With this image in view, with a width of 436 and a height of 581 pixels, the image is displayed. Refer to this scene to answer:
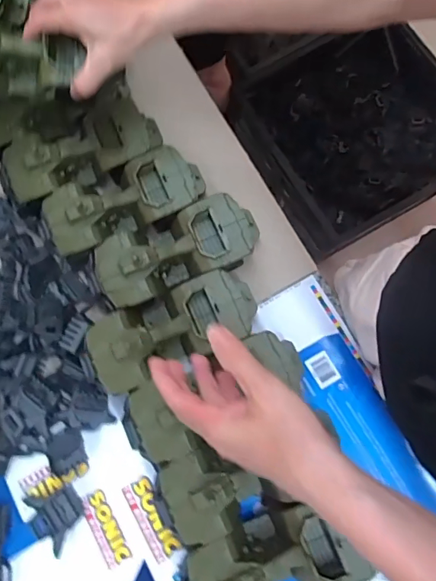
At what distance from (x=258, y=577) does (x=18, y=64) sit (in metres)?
0.547

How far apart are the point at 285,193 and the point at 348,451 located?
651 mm

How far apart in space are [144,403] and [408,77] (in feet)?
3.294

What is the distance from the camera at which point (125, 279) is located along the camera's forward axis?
0.482 metres

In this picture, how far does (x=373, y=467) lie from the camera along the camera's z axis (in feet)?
1.736

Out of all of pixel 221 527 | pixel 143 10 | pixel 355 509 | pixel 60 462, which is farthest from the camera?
pixel 60 462

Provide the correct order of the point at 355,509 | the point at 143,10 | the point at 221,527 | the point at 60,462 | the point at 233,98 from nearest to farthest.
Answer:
1. the point at 355,509
2. the point at 143,10
3. the point at 221,527
4. the point at 60,462
5. the point at 233,98

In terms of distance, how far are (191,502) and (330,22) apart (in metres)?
0.458

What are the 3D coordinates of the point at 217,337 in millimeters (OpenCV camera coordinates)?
(-1, 31, 320)

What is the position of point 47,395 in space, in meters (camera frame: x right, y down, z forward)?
(-0.191, 0.115, 0.502)

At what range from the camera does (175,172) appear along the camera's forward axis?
1.635 ft

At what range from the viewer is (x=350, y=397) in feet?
1.764

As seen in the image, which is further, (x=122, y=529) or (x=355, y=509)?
(x=122, y=529)

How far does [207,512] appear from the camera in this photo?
18.12 inches

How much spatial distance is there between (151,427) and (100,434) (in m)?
0.096

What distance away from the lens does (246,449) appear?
29.4cm

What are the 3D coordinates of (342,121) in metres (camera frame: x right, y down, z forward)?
(0.297, -0.411, 1.081)

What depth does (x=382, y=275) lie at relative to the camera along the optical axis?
0.459 metres

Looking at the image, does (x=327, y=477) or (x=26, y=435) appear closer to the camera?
(x=327, y=477)

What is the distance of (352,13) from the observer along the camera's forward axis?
36.3cm

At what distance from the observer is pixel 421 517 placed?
0.923 feet

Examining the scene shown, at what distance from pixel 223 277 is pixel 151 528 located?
0.936 feet

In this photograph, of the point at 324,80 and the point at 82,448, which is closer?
the point at 82,448
